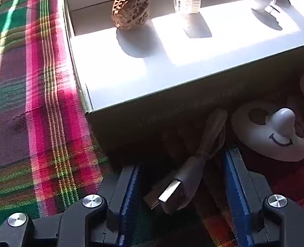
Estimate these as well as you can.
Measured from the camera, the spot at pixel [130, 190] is 9.5 cm away.
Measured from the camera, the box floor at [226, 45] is 17.4 cm away.
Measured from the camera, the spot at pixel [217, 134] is 12.9 cm away.
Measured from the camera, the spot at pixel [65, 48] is 18.3 cm away.
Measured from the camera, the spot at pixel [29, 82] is 16.8 cm away.
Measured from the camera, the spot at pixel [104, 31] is 18.8 cm away.
